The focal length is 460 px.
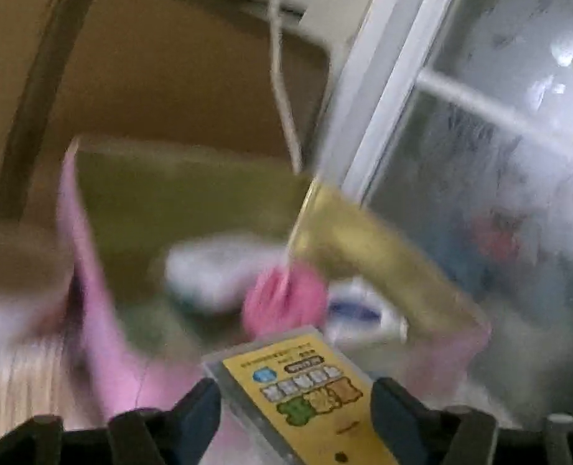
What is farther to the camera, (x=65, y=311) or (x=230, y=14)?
(x=230, y=14)

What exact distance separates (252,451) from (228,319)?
0.120m

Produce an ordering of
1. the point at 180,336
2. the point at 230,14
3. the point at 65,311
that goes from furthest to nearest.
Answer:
the point at 230,14 → the point at 180,336 → the point at 65,311

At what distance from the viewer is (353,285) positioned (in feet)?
1.468

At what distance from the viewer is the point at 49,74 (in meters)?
0.392

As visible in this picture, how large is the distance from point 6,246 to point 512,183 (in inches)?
20.08

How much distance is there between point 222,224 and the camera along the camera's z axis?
519 millimetres

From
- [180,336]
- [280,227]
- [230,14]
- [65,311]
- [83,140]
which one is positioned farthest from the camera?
[280,227]

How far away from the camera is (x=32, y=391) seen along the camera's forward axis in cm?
20.3

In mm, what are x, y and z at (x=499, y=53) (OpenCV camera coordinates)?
(261, -229, 500)

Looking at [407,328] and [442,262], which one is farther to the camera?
[442,262]

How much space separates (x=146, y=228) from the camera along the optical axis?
0.467 m

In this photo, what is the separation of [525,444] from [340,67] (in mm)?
609

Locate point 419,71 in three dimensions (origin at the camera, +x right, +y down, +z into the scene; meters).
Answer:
(0.179, -0.225, 0.589)

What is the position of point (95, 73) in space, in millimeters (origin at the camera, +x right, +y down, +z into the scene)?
(-190, -162, 414)

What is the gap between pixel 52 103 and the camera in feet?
1.333

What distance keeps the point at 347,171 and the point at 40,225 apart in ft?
1.431

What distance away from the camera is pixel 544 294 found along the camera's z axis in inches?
18.27

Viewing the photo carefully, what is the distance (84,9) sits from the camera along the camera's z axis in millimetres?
376

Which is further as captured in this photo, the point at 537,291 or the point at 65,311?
the point at 537,291

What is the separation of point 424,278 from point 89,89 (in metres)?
0.379

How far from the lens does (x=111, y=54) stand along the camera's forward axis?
0.412 metres

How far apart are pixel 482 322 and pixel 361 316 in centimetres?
10.7
